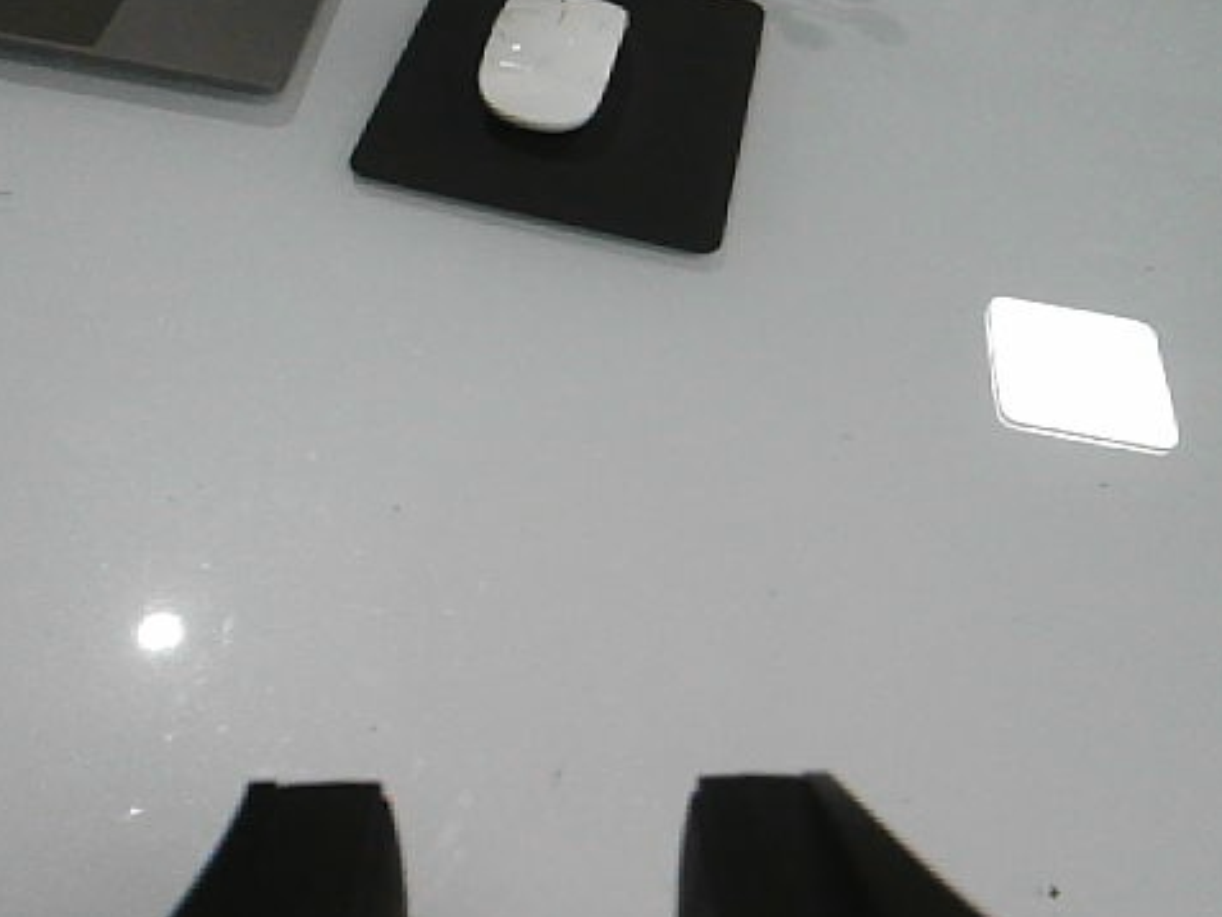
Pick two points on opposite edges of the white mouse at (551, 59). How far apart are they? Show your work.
Physical size ≈ 5.6 cm
Edges: (490, 39), (607, 78)
Size in the image = √((607 − 490)² + (78 − 39)²) = 123 px
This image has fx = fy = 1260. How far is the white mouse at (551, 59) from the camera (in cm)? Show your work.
Distance = focal length × physical size / size in the image = 1260 × 5.6 / 123 = 57.4 cm
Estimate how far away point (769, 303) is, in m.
0.523
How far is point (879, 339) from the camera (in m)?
0.517
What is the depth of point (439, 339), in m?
0.490
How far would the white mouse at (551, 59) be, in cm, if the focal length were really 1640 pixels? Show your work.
Distance = focal length × physical size / size in the image = 1640 × 5.6 / 123 = 74.7 cm
